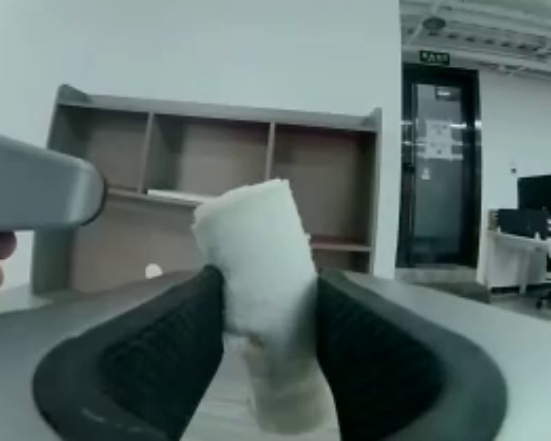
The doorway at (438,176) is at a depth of 3500mm.
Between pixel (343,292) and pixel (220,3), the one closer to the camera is pixel (343,292).
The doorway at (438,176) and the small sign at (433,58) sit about 1419mm from each other.
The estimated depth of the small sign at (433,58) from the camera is 2592mm.
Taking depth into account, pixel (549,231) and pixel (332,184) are 2722mm apart.
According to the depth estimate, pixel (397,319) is 79mm from the camera.
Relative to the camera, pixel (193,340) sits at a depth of 100mm.
